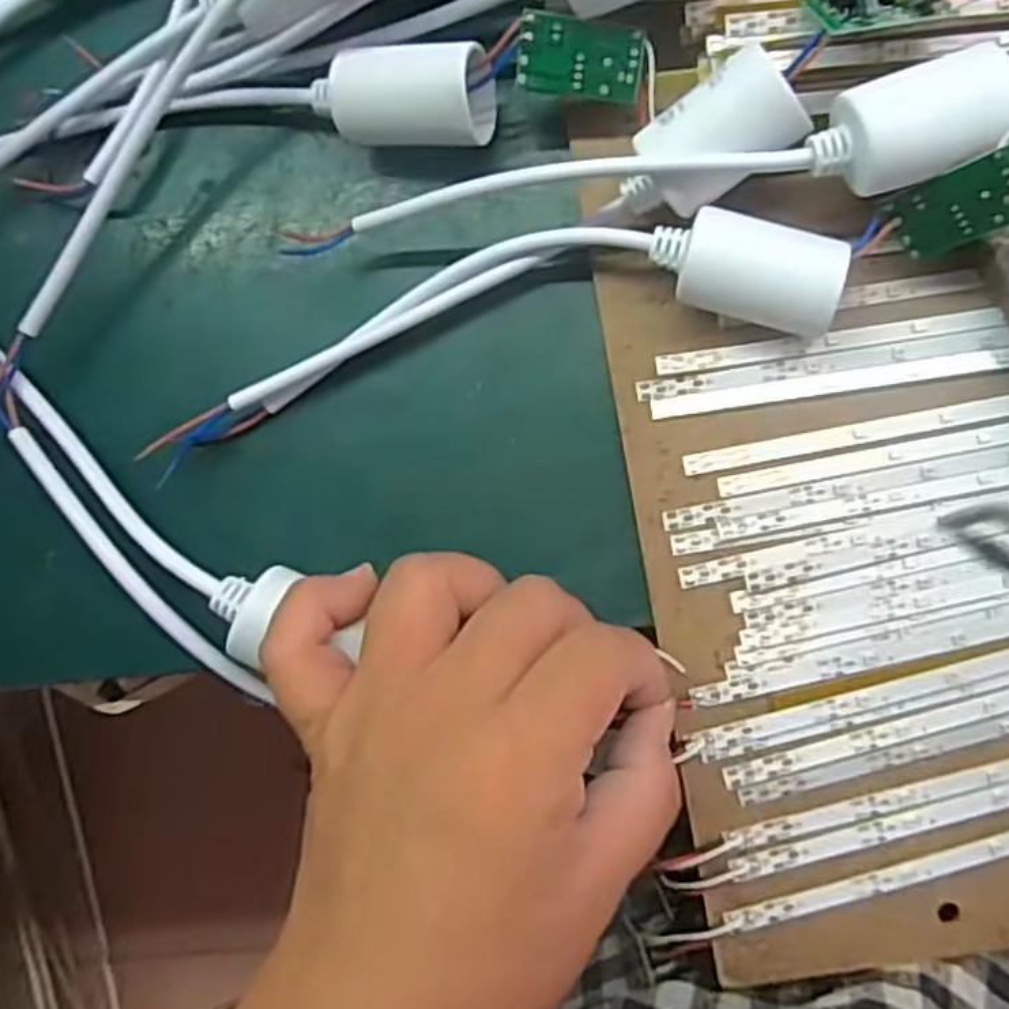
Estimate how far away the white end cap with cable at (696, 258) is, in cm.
25.5
